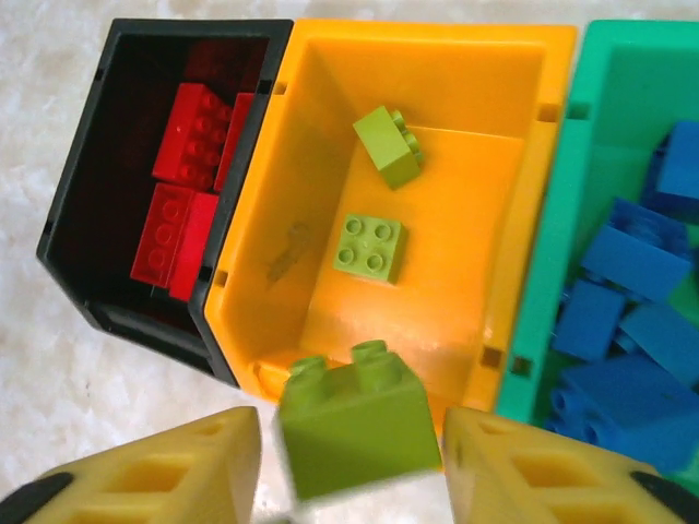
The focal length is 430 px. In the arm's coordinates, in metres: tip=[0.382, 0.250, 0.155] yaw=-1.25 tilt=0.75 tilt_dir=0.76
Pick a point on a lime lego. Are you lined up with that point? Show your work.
Lime lego: pixel (355, 431)
Spot straight below the gripper: (352, 428)
Error right in the image ≈ 0.003 m
Error up in the image ≈ 0.001 m
Image right, in the arm's axes = (cos(yaw), sin(yaw)) = (cos(-1.25), sin(-1.25)) = (0.315, -0.949)
Image up, in the arm's axes = (-sin(yaw), cos(yaw)) = (0.949, 0.315)
Move = error right × image right + error up × image up = 0.003 × (0.315, -0.949) + 0.001 × (0.949, 0.315) = (0.002, -0.003) m
Target = tip + move = (0.382, 0.250) + (0.002, -0.003) = (0.384, 0.247) m
Length of the move = √(0.002² + (-0.003)²) = 0.004 m
Lined up (within 0.02 m)? 0.004 < 0.02, so yes
